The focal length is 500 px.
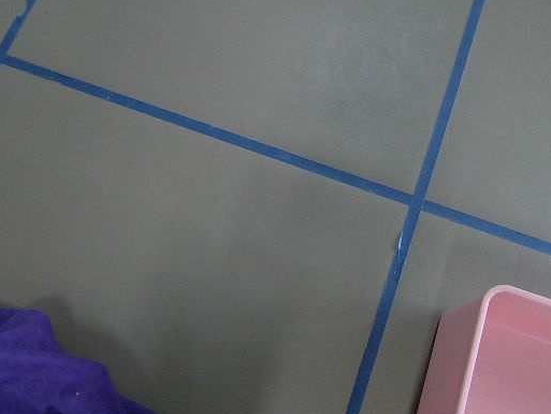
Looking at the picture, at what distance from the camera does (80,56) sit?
458mm

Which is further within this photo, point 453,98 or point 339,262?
point 453,98

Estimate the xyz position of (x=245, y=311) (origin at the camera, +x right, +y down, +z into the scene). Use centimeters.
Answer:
(-2.4, 8.5, 40.5)

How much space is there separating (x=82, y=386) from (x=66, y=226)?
5.40 inches

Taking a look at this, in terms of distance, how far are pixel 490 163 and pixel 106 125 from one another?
13.42 inches

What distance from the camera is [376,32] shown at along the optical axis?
46.7cm

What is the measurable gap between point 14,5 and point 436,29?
402 millimetres

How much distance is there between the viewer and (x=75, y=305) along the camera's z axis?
406 millimetres

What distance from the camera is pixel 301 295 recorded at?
1.339ft

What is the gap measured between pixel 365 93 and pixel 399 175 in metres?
0.083

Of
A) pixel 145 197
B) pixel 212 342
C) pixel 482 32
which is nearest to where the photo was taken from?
pixel 212 342

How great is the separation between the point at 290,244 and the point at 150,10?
0.854ft

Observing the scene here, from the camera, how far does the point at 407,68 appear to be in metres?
0.458

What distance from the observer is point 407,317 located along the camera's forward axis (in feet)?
1.327

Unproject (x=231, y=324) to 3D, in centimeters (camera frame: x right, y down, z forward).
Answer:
(-3.6, 9.5, 40.2)

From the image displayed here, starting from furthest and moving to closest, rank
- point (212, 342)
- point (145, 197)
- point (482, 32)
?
point (482, 32) > point (145, 197) > point (212, 342)

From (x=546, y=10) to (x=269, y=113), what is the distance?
288mm

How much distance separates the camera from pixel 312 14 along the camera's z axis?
47.1 centimetres

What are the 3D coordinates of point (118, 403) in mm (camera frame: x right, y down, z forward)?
(-114, 143, 362)

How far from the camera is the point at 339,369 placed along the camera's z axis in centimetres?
39.4

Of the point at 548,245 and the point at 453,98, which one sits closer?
the point at 548,245

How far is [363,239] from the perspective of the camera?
0.419 metres
